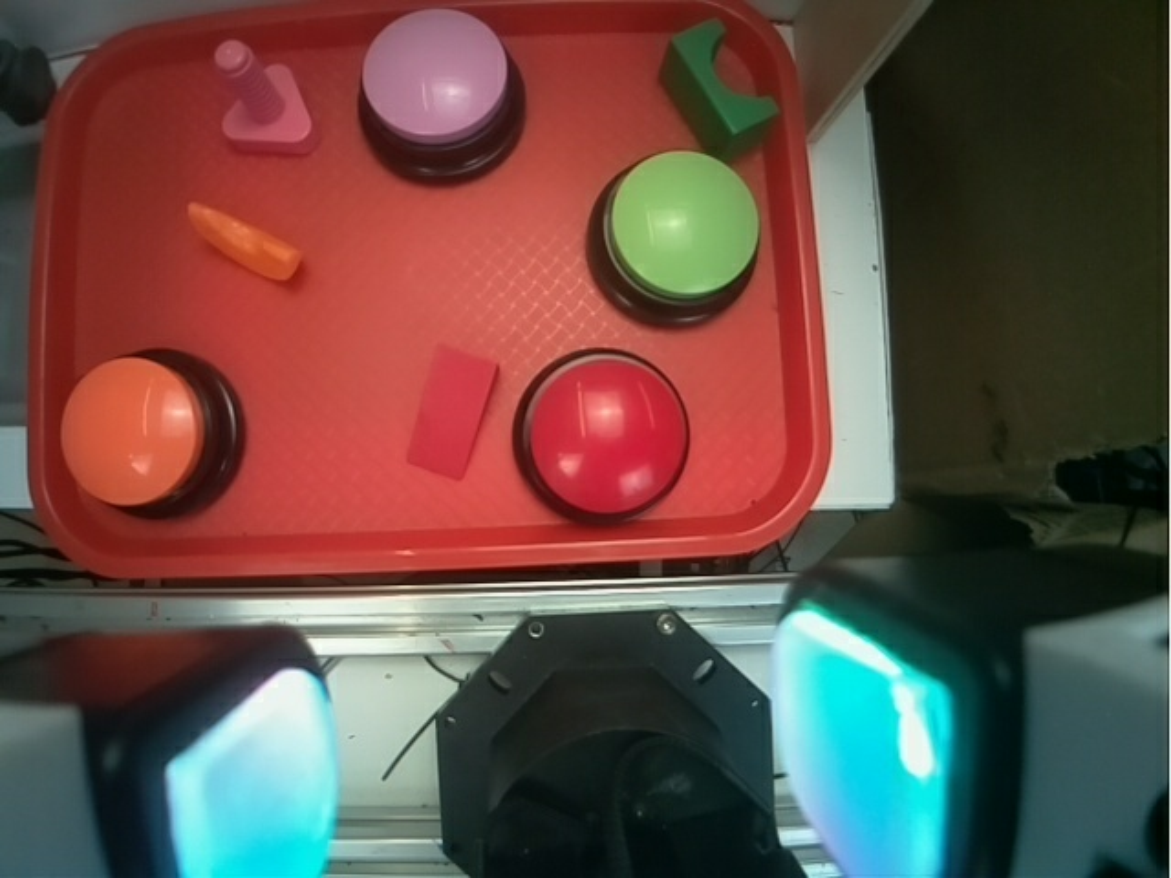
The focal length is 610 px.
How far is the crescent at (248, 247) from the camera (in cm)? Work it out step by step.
Real size ≈ 5.9 cm
Edges: (188, 217), (294, 270)
Size in the image = √((294 - 188)² + (270 - 217)²) = 119 px
Depth = focal length · real size / size in the image = 610 · 5.9 / 119 = 30.2 cm
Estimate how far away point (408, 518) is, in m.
0.302
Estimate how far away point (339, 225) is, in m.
0.310
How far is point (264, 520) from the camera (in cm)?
30.0
